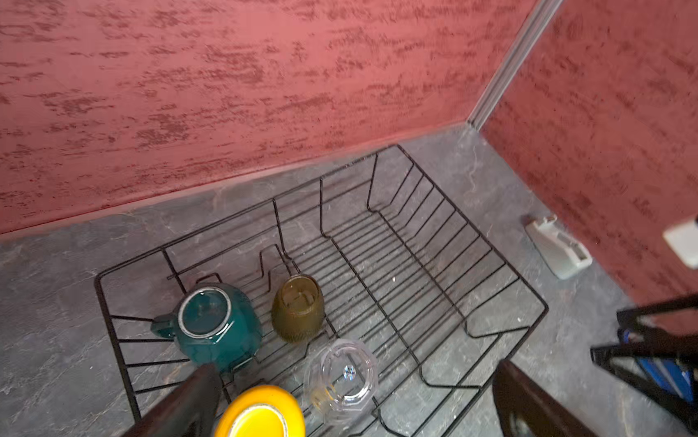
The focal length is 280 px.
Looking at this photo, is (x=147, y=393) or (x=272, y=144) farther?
(x=272, y=144)

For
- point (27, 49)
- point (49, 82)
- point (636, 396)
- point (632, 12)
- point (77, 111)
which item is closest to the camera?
point (27, 49)

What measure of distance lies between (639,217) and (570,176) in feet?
0.489

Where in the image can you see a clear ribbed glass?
[342,380]

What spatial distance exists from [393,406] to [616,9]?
76.5cm

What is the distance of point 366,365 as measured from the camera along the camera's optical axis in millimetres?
299

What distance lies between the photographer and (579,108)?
1.963 feet

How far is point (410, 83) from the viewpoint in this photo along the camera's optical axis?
0.587 m

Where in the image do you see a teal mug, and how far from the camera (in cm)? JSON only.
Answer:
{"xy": [216, 323], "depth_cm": 27.0}

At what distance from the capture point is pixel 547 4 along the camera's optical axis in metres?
0.579

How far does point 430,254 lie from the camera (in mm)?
527

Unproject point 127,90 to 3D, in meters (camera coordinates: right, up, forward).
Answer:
(-0.282, 0.153, 0.360)

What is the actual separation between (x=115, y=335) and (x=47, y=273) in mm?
231

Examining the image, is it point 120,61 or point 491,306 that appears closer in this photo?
point 120,61

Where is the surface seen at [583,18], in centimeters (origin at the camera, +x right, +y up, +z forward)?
(47.9, 38.0, 55.0)

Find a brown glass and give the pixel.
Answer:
(299, 311)

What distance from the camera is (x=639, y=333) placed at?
28.0 cm

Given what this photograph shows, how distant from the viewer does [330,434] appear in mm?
354

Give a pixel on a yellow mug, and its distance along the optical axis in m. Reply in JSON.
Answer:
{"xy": [259, 431], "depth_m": 0.244}

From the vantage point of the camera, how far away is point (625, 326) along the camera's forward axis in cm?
29.0

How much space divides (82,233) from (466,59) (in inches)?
30.79
